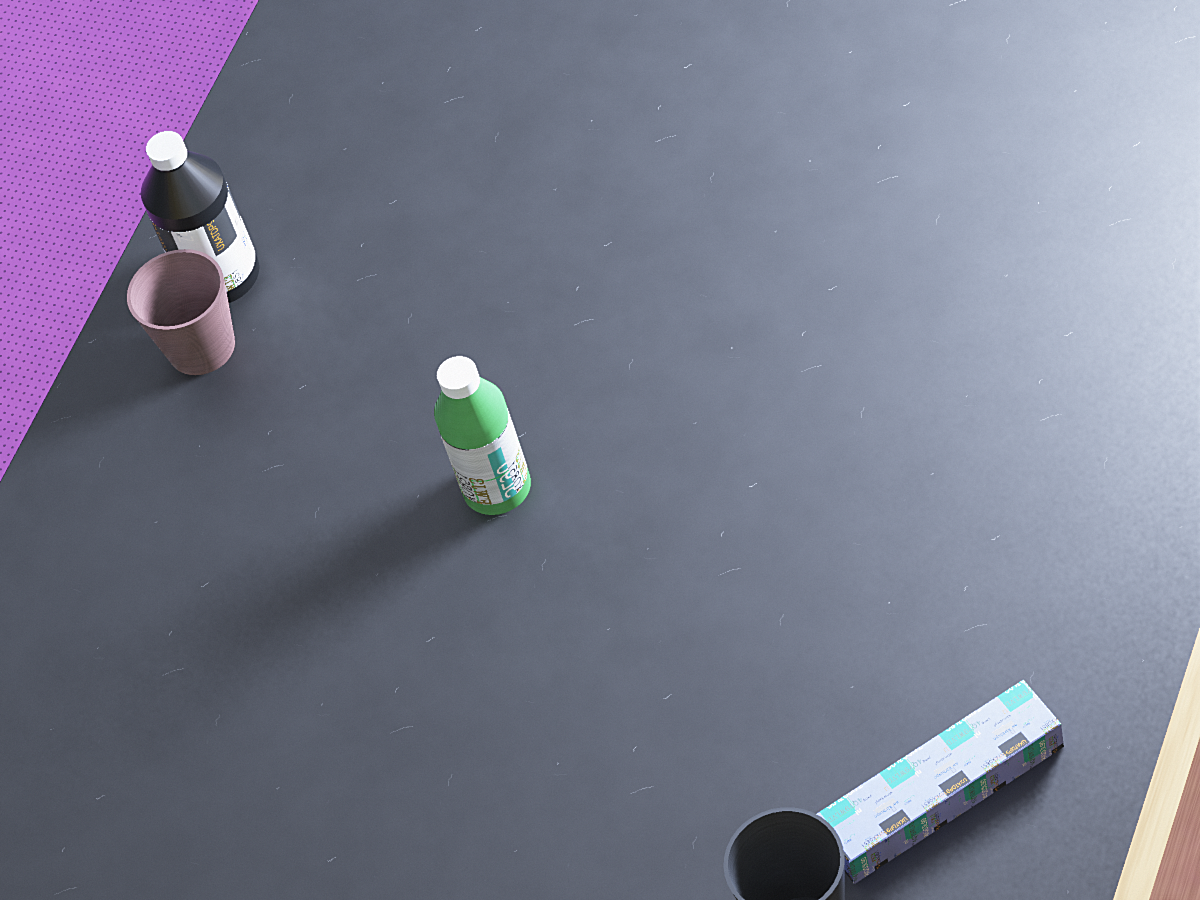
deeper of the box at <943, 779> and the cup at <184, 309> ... the cup
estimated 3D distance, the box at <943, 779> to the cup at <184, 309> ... 0.79 m
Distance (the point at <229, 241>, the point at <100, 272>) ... 0.96 m
